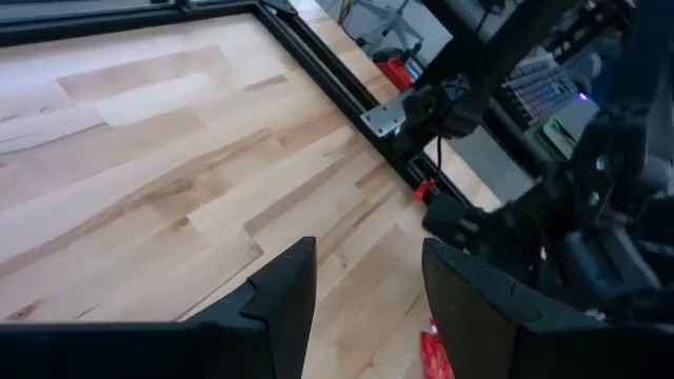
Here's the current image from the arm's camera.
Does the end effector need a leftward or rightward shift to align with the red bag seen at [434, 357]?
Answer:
Right.
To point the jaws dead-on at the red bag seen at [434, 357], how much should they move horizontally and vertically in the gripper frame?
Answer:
Right 4.3 inches; down 11.4 inches.
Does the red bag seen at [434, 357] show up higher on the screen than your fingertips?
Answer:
No.
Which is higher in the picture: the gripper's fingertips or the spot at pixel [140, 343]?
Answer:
The gripper's fingertips.
